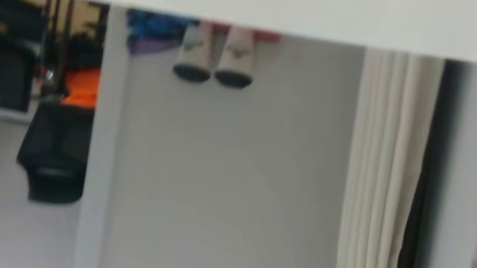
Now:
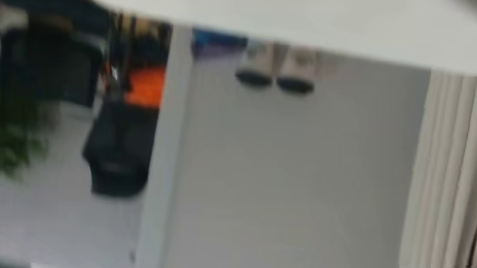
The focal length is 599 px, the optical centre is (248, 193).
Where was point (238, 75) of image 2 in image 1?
[176, 69]
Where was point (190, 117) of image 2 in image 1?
[128, 113]
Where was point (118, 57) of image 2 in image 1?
[53, 60]
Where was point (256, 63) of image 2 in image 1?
[194, 57]
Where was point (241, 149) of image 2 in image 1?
[181, 144]
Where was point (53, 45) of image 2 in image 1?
out of view
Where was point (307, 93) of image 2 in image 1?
[246, 86]
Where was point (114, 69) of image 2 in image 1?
[50, 72]
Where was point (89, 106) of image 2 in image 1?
[24, 111]
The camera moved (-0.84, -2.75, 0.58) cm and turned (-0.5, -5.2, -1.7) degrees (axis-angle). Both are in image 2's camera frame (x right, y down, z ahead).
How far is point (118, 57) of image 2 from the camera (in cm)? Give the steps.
In image 1: (53, 60)
Lens distortion: small
Corrected for the turn = (53, 60) rotated by (0.5, 5.2, 1.7) degrees = (115, 53)
Shift in y = 53 - 57 = -4 px, too small to triangulate
Estimated depth ≈ 321.5 cm
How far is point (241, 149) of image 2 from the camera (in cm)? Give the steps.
In image 1: (181, 144)
Lens distortion: small
Corrected for the turn = (181, 144) rotated by (0.5, 5.2, 1.7) degrees = (237, 138)
Shift in y = 138 - 149 = -11 px
Pixels from centre = 138 - 193 = -55 px
Depth = (focal length × move down - pixels from centre × move ahead) / shift = (599 × (-2.75) - (-55) × 0.58) / (-11) = (-1647.25 - (-31.9)) / (-11) = -1615.35 / (-11) = 146.8 cm
